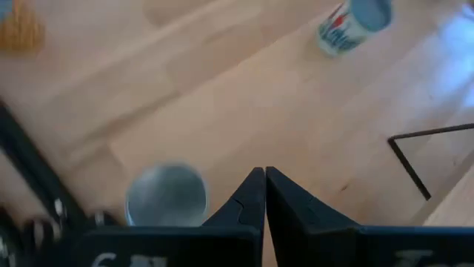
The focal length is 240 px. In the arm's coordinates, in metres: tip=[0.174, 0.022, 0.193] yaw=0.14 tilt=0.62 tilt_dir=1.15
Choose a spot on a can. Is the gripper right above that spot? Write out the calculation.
Can: pixel (361, 17)
Going straight down, the gripper lands at: (190, 176)
Gap right in the image ≈ 0.199 m
Gap up in the image ≈ 0.203 m
Image right, in the arm's axes = (cos(yaw), sin(yaw)) = (cos(0.14), sin(0.14)) = (0.990, 0.140)
Image up, in the arm's axes = (-sin(yaw), cos(yaw)) = (-0.140, 0.990)
Move = gap right × image right + gap up × image up = 0.199 × (0.990, 0.140) + 0.203 × (-0.140, 0.990) = (0.169, 0.229) m
Target = tip + move = (0.174, 0.022) + (0.169, 0.229) = (0.343, 0.251) m
Length of the move = √(0.169² + 0.229²) = 0.285 m
Lined up (within 0.02 m)? 0.285 ≥ 0.02, so no
